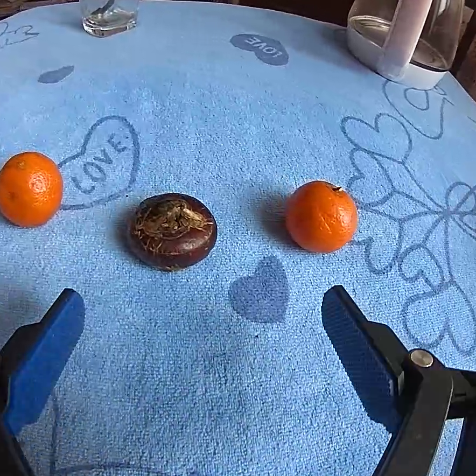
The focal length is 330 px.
With the gripper camera fixed, should the tumbler at (108, 1) be shifted right or left to centre it horizontally?
[a] right
[b] left
=> a
Suppose the tumbler at (108, 1) doesn't move. Would the dark brown fruit at (173, 230) have to travel farther from the camera or closer to the camera to reach it?
[a] farther
[b] closer
=> a
With the gripper camera view in mind, would the dark brown fruit at (173, 230) be narrower than 0.03 meters?
[a] Yes
[b] No
=> b
which way does the dark brown fruit at (173, 230) move in the image to get to the tumbler at (108, 1), up or down?
[a] down
[b] up
=> b
